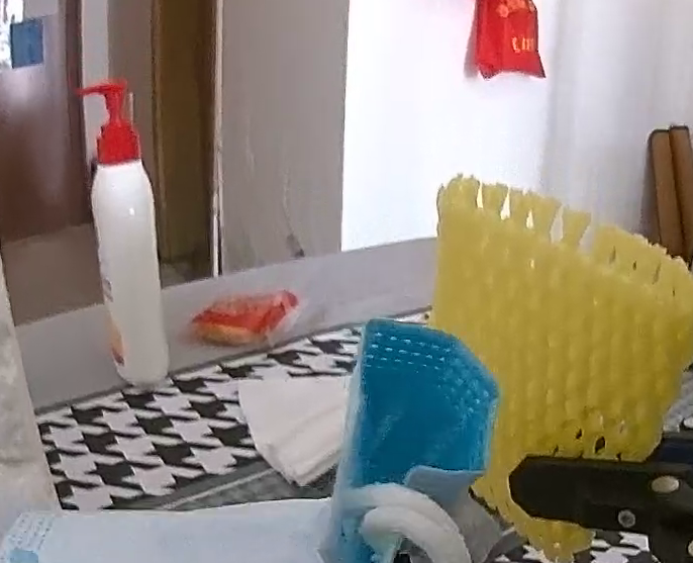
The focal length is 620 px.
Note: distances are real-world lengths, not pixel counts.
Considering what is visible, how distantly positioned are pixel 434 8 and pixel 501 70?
0.243 m

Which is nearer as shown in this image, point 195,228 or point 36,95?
point 195,228

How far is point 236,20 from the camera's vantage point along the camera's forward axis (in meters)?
1.884

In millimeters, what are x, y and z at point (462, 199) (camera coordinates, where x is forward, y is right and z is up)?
(147, 27, 20)

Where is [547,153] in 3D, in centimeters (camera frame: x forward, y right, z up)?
(187.2, 61.9, 42.3)

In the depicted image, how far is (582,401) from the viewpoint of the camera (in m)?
0.143

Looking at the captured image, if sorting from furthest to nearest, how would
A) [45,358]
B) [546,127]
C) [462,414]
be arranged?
1. [546,127]
2. [45,358]
3. [462,414]

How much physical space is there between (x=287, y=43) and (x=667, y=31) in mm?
1427

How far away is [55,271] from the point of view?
2884mm

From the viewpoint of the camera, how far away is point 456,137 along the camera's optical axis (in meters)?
1.665

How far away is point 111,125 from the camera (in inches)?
14.31

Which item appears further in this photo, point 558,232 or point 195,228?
point 195,228

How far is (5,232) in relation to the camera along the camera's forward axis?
3.395 meters

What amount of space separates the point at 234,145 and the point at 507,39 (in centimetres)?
94.4

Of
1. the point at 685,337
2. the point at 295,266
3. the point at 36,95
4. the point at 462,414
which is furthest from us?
the point at 36,95

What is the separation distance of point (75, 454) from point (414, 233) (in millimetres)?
1426

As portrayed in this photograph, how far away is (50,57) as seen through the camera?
10.632 feet

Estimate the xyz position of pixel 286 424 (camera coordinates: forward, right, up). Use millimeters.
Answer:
(355, -35, -82)

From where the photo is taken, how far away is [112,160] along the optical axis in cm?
36.6

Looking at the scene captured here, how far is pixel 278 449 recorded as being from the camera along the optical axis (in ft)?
1.059

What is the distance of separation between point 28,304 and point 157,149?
2.967 ft

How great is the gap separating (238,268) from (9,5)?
2404mm

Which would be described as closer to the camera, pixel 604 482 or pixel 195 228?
pixel 604 482
